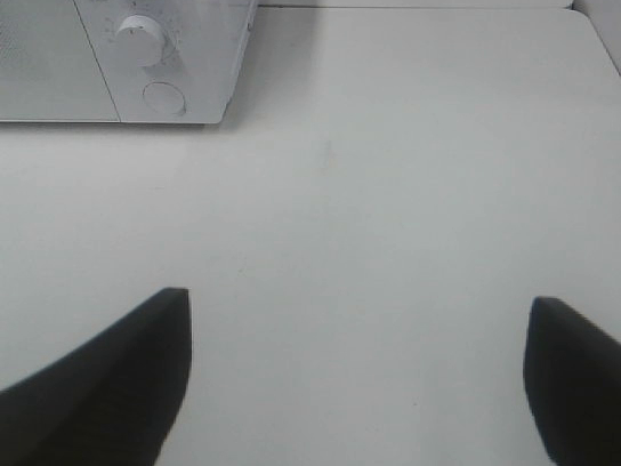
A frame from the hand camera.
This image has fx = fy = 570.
- If someone said the camera shows the timer knob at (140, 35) on the gripper's left, would you disagree or agree?
- Agree
- If I poke the timer knob on its right side, will it slide toward the centre of the photo?
- No
